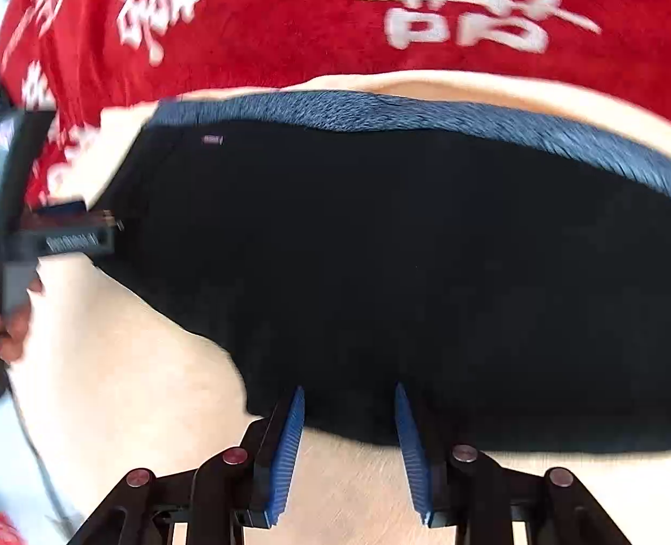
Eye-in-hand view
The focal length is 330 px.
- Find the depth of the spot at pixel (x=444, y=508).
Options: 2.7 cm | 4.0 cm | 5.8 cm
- 5.8 cm
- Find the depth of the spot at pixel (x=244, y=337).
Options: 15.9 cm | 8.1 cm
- 15.9 cm
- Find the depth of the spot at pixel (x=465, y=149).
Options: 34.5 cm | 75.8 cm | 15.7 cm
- 15.7 cm
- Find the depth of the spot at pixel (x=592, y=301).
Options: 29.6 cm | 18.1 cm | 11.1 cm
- 11.1 cm
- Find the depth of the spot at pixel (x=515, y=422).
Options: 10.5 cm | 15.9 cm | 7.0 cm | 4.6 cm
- 10.5 cm
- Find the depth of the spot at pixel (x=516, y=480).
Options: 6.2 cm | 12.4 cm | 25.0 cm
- 6.2 cm
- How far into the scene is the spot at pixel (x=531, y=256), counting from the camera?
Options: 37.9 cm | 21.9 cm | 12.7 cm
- 12.7 cm
